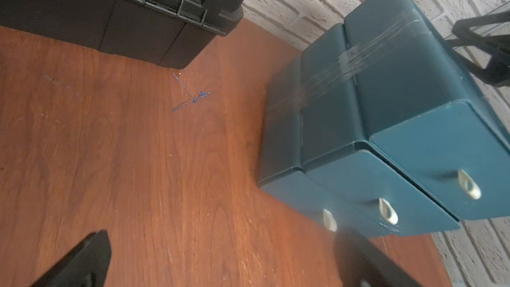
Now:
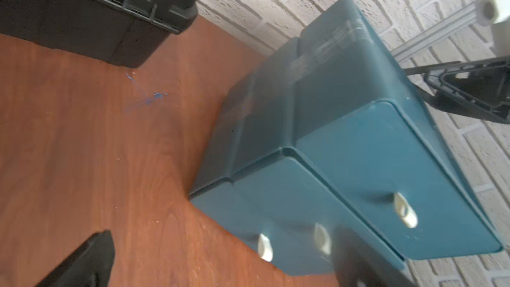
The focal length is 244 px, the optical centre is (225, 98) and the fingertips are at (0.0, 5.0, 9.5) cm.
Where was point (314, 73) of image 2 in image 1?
[373, 67]
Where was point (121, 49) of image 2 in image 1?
[170, 52]
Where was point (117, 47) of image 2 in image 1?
[167, 51]
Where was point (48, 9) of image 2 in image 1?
[111, 20]
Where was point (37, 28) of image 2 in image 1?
[100, 37]
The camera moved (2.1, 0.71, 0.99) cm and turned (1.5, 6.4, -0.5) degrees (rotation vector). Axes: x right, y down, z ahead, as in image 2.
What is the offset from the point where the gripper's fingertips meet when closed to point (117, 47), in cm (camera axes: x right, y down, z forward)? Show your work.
Match in image 1: (167, 51)
Lens distortion: small
Corrected for the turn = (167, 51) rotated by (-1.5, -6.4, 0.5) degrees = (138, 55)
Parallax in x = 138 − 117 = 21 px
Pixels from centre = 138 − 225 = -87 px
Depth = (focal length × move right − pixels from centre × move ahead) ÷ parallax = (244 × 2.1 − (-87) × 0.99) ÷ 21 = (512.4 − (-86.13)) ÷ 21 = 598.53 ÷ 21 = 28.5 cm
Right of the camera ≈ -12.6 cm
Down from the camera ≈ -5.6 cm
Offset = (right, down, depth) − fingertips = (-12.6, -5.6, 28.5) − (0.0, 5.0, 9.5) = (-12.6, -10.6, 19.0) cm
Between the fingers? no
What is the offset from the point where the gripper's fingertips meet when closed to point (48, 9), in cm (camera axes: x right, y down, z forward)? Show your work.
Match in image 1: (111, 20)
Lens distortion: small
Corrected for the turn = (111, 20) rotated by (-1.5, -6.4, 0.5) degrees = (78, 21)
Parallax in x = 78 − 48 = 30 px
Pixels from centre = 78 − 225 = -147 px
Depth = (focal length × move right − pixels from centre × move ahead) ÷ parallax = (244 × 2.1 − (-147) × 0.99) ÷ 30 = (512.4 − (-145.53)) ÷ 30 = 657.93 ÷ 30 = 21.9 cm
Right of the camera ≈ -15.9 cm
Down from the camera ≈ -7.5 cm
Offset = (right, down, depth) − fingertips = (-15.9, -7.5, 21.9) − (0.0, 5.0, 9.5) = (-15.9, -12.5, 12.4) cm
Between the fingers? no
